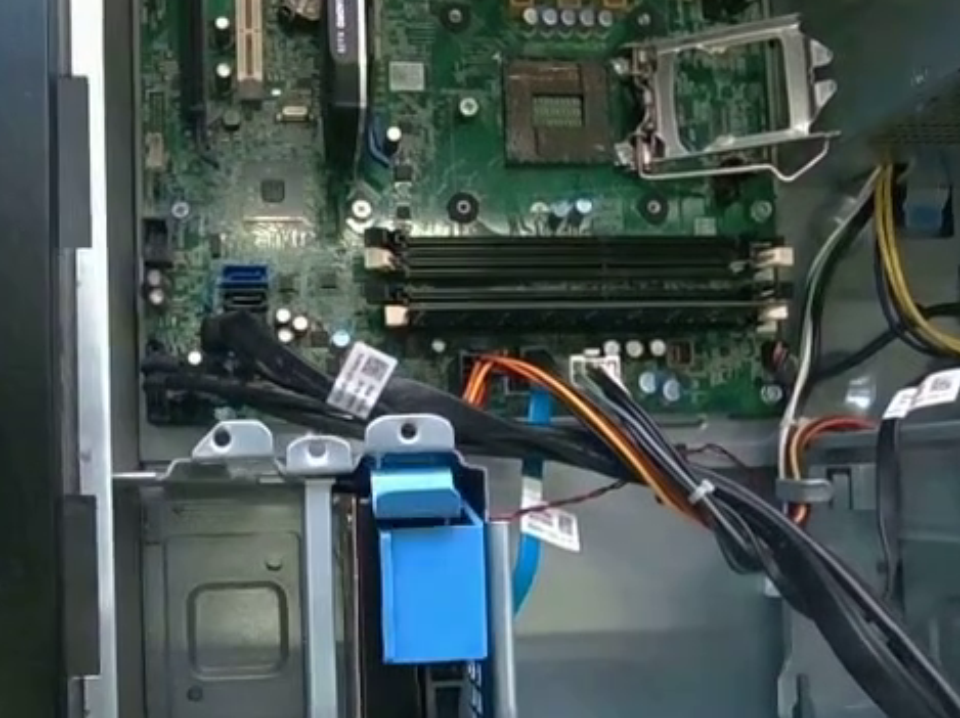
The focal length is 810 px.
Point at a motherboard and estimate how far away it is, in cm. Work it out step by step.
Location: (389, 156)
Opposite edges: (142, 186), (774, 186)
Span in pixels = 774 - 142 = 632 px
Real span ≈ 24.2 cm
Depth = focal length * real span / span in pixels = 810 * 24.2 / 632 = 31.0 cm
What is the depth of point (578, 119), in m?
0.311
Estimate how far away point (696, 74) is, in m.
0.316
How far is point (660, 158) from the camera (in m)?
0.309
